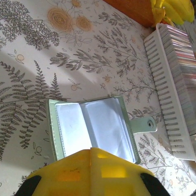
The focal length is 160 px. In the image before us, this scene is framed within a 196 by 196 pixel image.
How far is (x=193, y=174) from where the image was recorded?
0.32 meters

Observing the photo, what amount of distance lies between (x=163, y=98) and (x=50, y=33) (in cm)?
22.9

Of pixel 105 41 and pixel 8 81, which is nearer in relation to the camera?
pixel 8 81

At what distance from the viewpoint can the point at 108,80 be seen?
0.25m

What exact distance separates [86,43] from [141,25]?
18.6 centimetres

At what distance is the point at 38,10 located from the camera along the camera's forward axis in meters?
0.21

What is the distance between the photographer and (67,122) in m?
0.17

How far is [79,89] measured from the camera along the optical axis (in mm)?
213

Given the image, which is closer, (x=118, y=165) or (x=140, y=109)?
(x=118, y=165)

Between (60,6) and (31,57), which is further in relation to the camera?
(60,6)

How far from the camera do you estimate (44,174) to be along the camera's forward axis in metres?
0.06

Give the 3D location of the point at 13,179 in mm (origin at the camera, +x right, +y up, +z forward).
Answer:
(-78, -76, 140)

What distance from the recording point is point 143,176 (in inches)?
2.46

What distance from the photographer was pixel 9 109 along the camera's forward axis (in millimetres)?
155

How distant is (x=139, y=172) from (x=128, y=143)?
16.6 cm

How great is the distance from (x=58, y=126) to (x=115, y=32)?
0.22 metres

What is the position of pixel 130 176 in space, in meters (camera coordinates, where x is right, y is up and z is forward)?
(0.013, -0.031, 0.062)
